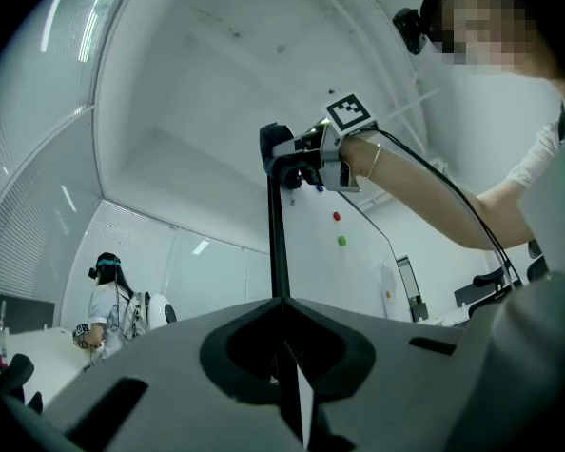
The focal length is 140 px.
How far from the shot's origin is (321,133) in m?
0.210

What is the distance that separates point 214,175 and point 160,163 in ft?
3.073

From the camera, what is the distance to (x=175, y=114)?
1.572m

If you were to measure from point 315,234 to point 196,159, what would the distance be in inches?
109.09

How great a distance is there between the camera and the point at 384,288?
0.414 meters

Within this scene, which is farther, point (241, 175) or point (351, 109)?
point (241, 175)

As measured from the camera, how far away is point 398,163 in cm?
18.2

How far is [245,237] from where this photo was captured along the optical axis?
2.533 metres

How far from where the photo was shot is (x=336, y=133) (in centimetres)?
19.0

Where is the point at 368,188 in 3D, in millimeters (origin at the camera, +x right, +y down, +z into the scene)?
(1537, -673, 2316)

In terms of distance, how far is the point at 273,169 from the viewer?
0.255 m

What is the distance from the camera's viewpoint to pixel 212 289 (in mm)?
1741

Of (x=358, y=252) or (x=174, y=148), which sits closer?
(x=358, y=252)

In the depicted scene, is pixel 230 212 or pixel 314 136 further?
pixel 230 212

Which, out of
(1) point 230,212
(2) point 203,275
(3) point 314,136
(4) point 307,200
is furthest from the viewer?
(1) point 230,212

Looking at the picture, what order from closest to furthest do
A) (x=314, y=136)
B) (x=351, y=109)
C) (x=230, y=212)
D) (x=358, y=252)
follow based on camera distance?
(x=351, y=109) < (x=314, y=136) < (x=358, y=252) < (x=230, y=212)

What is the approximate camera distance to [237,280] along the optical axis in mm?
2053

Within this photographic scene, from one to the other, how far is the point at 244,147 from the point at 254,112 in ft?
2.041

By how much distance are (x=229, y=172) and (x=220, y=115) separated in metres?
1.076

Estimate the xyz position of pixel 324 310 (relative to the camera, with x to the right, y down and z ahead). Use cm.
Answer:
(2.9, 5.7, 8.6)

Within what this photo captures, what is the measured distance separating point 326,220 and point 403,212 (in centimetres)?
269.9

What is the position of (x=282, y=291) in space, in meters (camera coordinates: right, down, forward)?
(0.001, 0.073, 0.150)

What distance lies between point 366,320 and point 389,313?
480 mm
